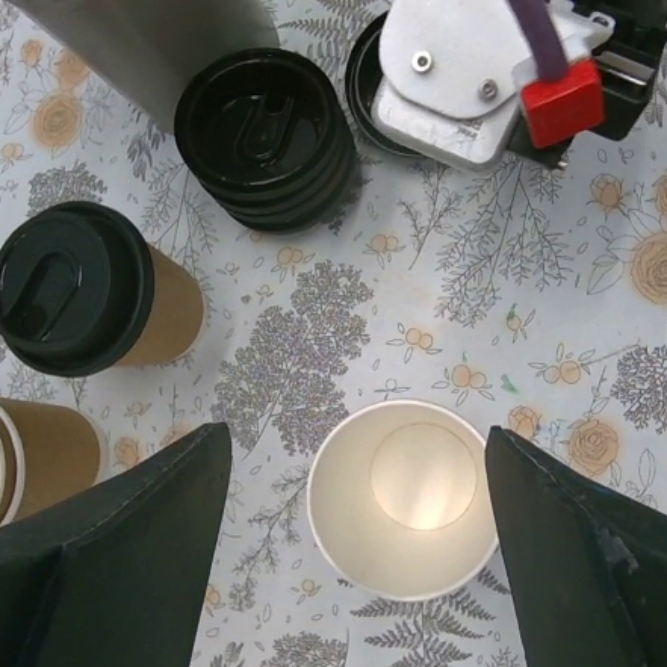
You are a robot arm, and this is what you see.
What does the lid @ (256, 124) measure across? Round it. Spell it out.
Nine centimetres.
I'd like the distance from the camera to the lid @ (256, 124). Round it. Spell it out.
Thirty-three centimetres.
